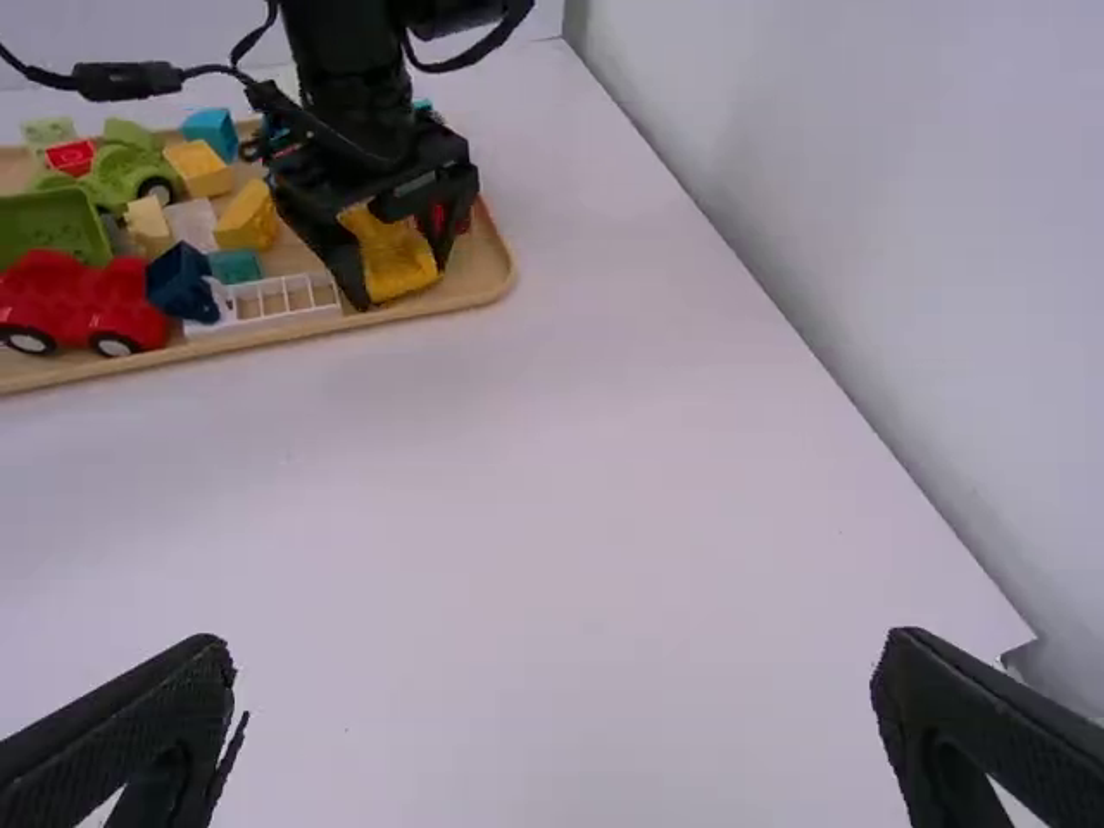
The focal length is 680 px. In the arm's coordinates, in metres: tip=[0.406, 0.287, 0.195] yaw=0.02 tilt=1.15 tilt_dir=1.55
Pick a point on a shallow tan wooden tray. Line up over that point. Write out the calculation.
Shallow tan wooden tray: pixel (476, 280)
Spot straight below the gripper: below the image
Gap right in the image ≈ -0.041 m
Gap up in the image ≈ 0.357 m
Image right, in the arm's axes = (cos(yaw), sin(yaw)) = (cos(0.02), sin(0.02)) = (1.000, 0.020)
Image up, in the arm's axes = (-sin(yaw), cos(yaw)) = (-0.020, 1.000)
Move = gap right × image right + gap up × image up = -0.041 × (1.000, 0.020) + 0.357 × (-0.020, 1.000) = (-0.048, 0.356) m
Target = tip + move = (0.406, 0.287) + (-0.048, 0.356) = (0.358, 0.643) m
Length of the move = √((-0.048)² + 0.356²) = 0.359 m
Already lined up (within 0.02 m)? 0.359 ≥ 0.02, so no
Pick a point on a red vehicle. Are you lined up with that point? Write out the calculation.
Red vehicle: pixel (59, 302)
Spot straight below the gripper: below the image
Gap right in the image ≈ -0.282 m
Gap up in the image ≈ 0.276 m
Image right, in the arm's axes = (cos(yaw), sin(yaw)) = (cos(0.02), sin(0.02)) = (1.000, 0.020)
Image up, in the arm's axes = (-sin(yaw), cos(yaw)) = (-0.020, 1.000)
Move = gap right × image right + gap up × image up = -0.282 × (1.000, 0.020) + 0.276 × (-0.020, 1.000) = (-0.288, 0.270) m
Target = tip + move = (0.406, 0.287) + (-0.288, 0.270) = (0.118, 0.557) m
Length of the move = √((-0.288)² + 0.270²) = 0.395 m
Lined up (within 0.02 m)? 0.395 ≥ 0.02, so no
